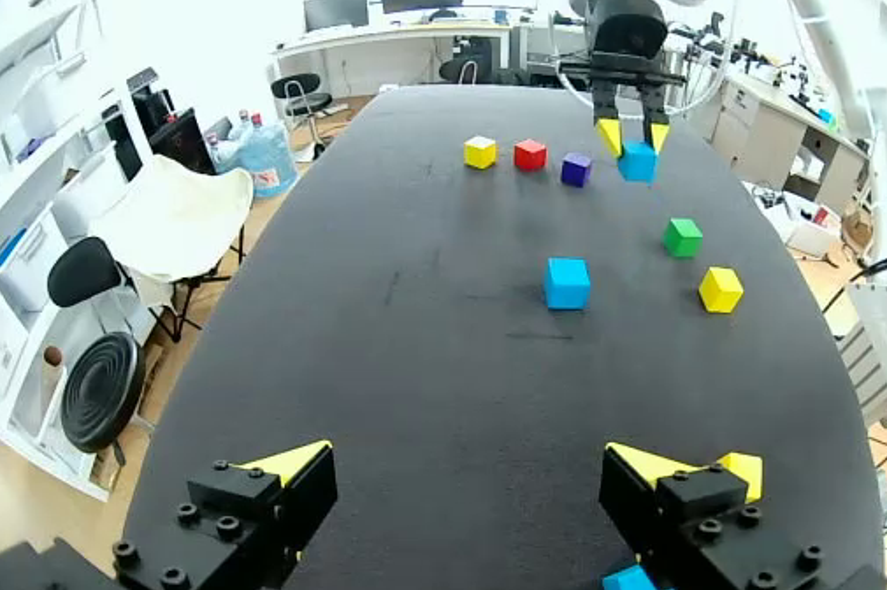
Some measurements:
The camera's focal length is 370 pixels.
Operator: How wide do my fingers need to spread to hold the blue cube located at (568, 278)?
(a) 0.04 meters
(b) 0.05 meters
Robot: (a)
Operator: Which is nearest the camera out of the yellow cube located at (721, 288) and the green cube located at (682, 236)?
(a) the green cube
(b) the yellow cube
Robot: (b)
